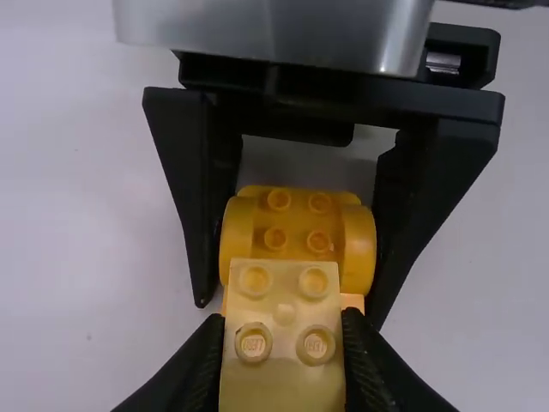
Where is the pale yellow two-by-two brick at (283, 313) relative to my fingertips, in my own frame?
Left 0.0 centimetres, up 0.6 centimetres and forward 0.0 centimetres.
